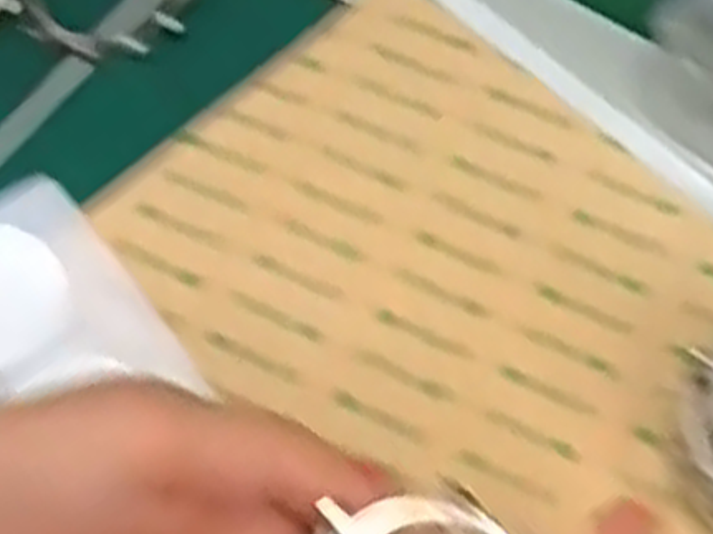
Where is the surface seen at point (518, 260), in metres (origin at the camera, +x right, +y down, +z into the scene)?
(0.043, -0.002, 0.363)

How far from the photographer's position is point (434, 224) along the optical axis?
1.199 ft

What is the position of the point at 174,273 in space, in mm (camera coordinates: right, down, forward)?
(-50, 2, 356)

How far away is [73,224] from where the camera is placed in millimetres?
354

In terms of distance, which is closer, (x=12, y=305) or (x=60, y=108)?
(x=12, y=305)

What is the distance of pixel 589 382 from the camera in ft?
1.138

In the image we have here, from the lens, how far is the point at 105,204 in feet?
1.188

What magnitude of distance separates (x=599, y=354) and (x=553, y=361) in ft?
0.042

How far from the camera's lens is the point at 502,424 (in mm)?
336

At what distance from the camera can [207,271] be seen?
35.5 cm

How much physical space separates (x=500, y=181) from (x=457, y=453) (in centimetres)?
8.4

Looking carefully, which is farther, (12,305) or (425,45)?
(425,45)

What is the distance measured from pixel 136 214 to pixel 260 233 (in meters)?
0.035

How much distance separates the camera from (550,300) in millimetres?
358

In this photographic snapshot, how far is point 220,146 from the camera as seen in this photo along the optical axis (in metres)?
0.374

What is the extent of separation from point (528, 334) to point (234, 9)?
0.432ft

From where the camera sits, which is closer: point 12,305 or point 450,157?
point 12,305

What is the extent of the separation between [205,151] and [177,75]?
27 millimetres

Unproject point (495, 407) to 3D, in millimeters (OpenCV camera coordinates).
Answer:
(35, 36, 339)

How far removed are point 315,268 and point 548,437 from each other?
0.075 metres

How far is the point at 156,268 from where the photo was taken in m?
0.355
